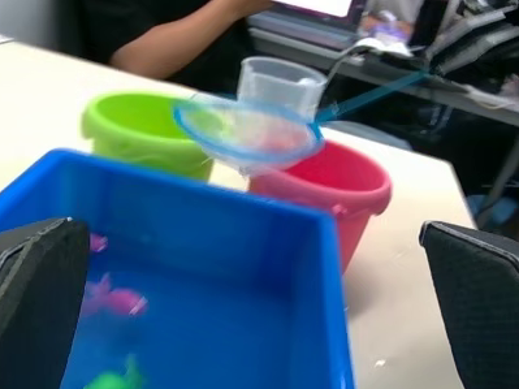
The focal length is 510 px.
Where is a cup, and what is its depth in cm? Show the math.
Location: (279, 85)
Endpoints: (240, 73), (320, 97)
Size in pixels = √((320 - 240)² + (97 - 73)²) = 84 px
True size ≈ 9.0 cm
Distance from the camera = focal length × true size / size in pixels = 510 × 9.0 / 84 = 54.6 cm
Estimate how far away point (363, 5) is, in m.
1.346
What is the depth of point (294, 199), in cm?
35.9
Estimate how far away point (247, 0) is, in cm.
92.1
